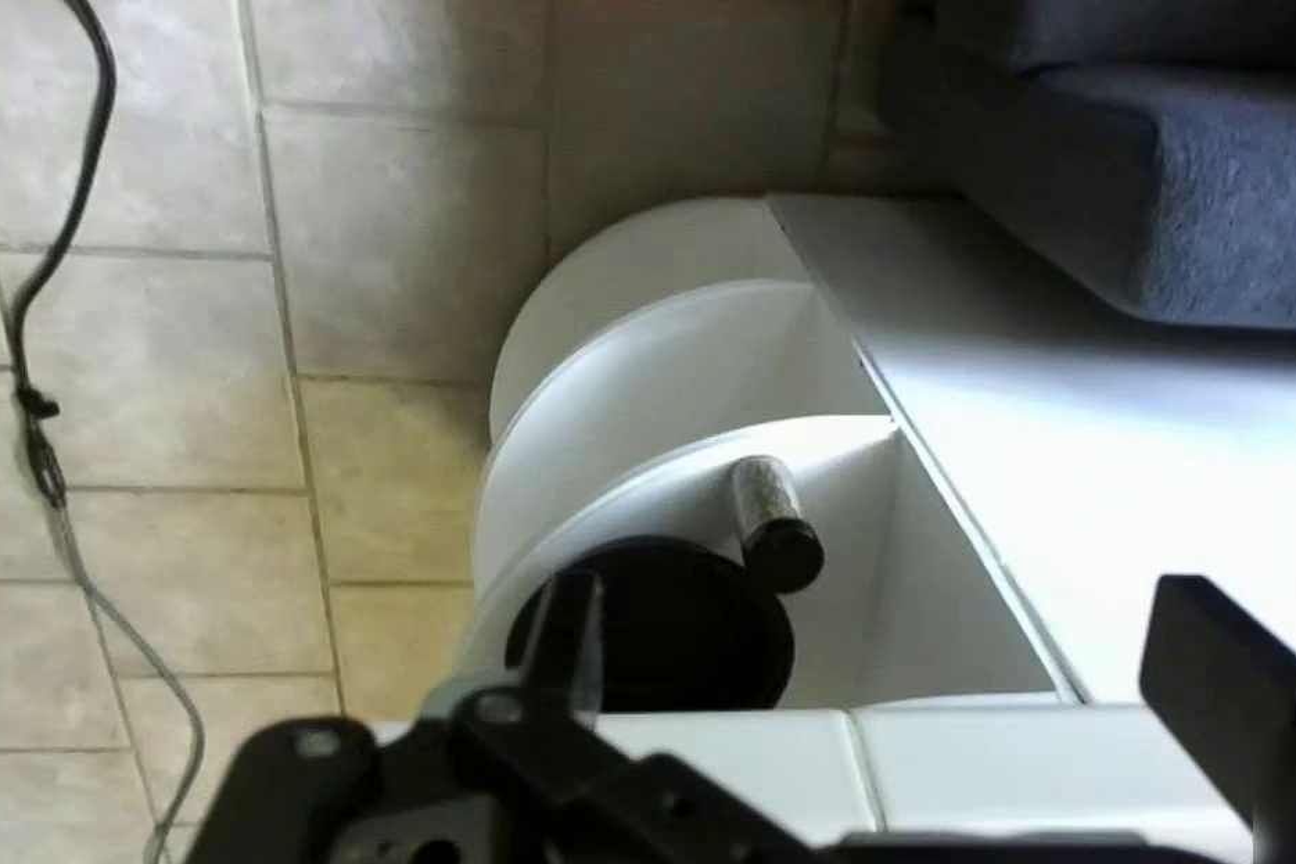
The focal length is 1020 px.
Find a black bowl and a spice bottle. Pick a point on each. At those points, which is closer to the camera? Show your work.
Black bowl: pixel (688, 638), depth: about 69.0 cm
Spice bottle: pixel (774, 523), depth: about 55.9 cm
Comparison: 55.9 < 69.0
Closer to the camera: spice bottle
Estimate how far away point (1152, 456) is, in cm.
62.3
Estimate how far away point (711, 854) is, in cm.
8.6
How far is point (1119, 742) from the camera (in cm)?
38.3
